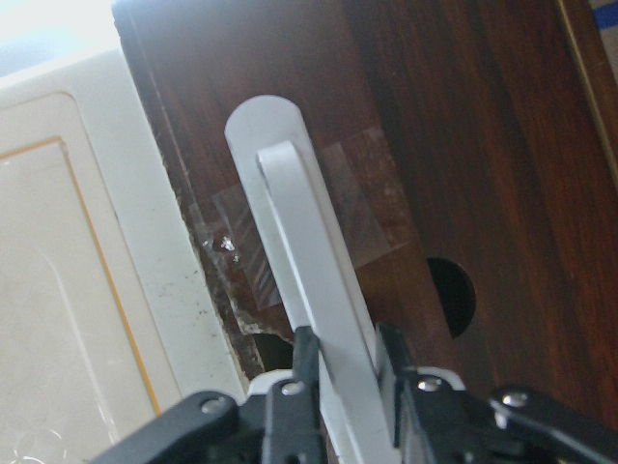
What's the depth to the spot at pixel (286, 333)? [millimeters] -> 183 millimeters.
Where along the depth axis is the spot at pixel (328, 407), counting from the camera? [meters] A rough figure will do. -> 0.15 meters.
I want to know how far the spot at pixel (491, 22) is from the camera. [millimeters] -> 199 millimeters.
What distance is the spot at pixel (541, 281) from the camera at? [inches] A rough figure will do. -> 8 inches.
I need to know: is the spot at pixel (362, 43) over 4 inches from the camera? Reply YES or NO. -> YES.
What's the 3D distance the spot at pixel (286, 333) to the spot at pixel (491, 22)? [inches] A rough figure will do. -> 6 inches.
